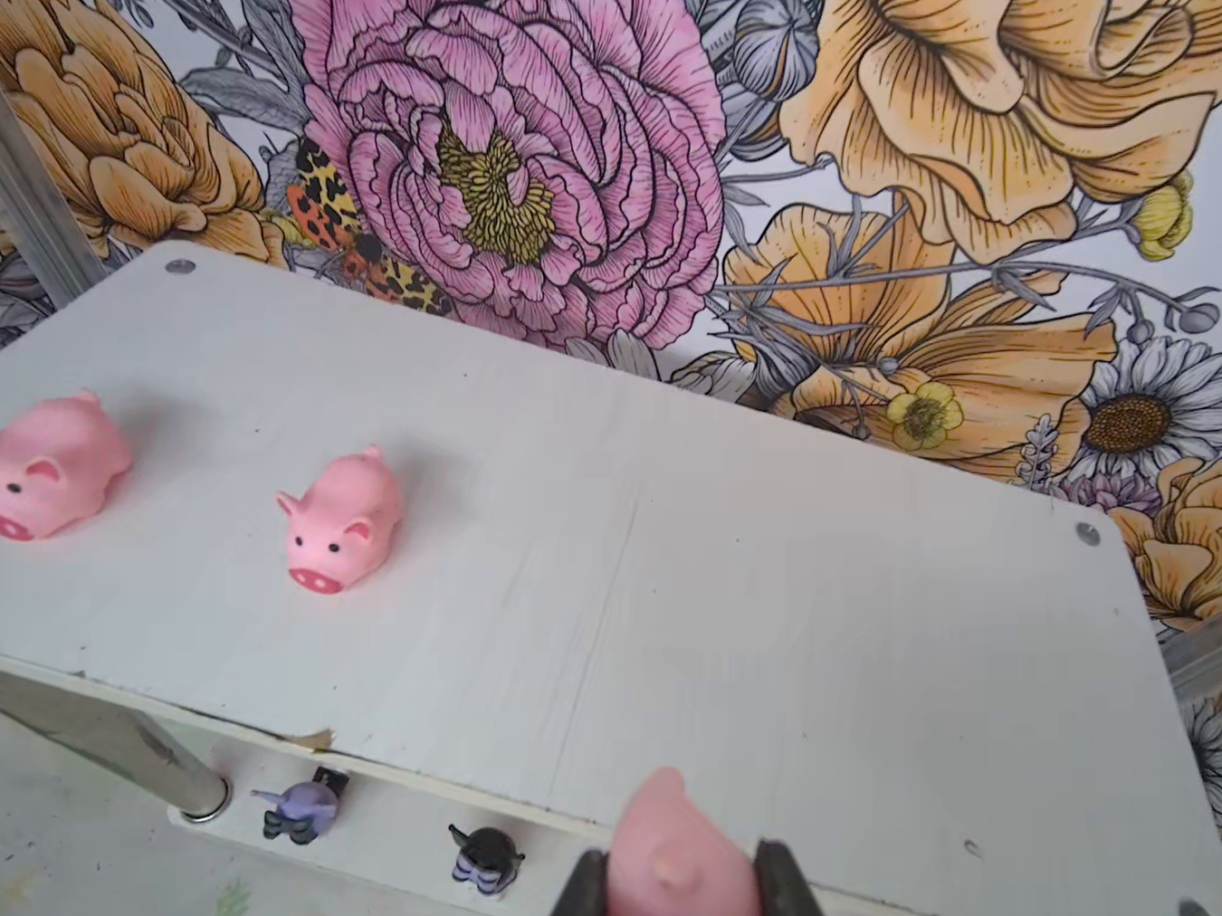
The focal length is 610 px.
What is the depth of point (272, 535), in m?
0.223
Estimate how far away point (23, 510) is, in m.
0.194
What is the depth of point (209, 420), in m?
0.248
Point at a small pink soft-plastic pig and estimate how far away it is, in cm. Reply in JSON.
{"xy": [43, 468], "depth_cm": 19.4}
